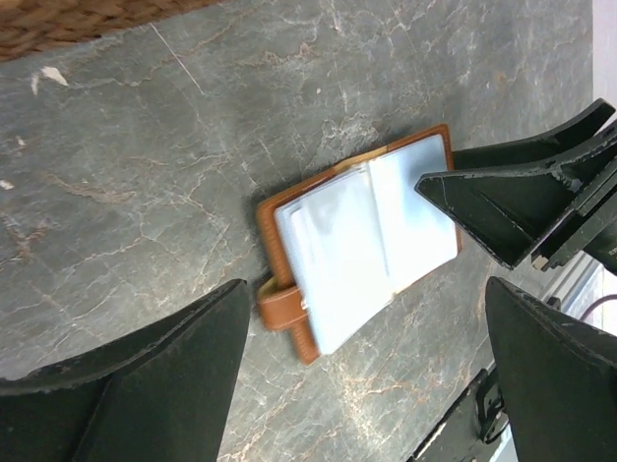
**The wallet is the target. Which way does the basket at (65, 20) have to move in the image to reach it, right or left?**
right

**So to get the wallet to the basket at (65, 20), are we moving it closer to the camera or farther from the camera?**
closer

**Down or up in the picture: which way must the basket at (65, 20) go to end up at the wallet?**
down

